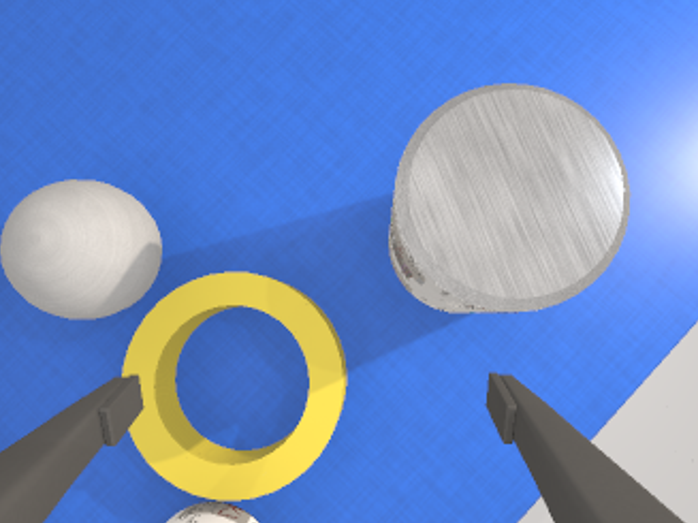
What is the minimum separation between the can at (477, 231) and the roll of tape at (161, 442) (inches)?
1.7 inches
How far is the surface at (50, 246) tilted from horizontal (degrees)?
10 degrees
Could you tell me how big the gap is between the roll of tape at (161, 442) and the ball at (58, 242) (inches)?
0.3 inches
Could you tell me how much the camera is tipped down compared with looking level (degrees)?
83 degrees
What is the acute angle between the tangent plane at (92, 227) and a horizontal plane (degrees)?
37 degrees
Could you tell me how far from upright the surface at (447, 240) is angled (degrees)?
90 degrees
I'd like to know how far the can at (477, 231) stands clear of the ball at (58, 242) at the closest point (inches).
4.4 inches
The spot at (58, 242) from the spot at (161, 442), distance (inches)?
4.1 inches
